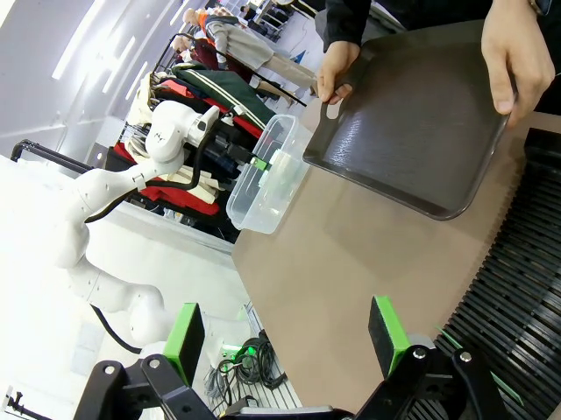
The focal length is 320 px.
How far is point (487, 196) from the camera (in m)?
0.363
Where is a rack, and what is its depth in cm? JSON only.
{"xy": [526, 290], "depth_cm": 26.2}
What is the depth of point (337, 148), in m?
0.577
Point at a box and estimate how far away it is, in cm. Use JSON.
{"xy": [264, 179], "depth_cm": 78.0}
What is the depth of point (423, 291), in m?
0.401
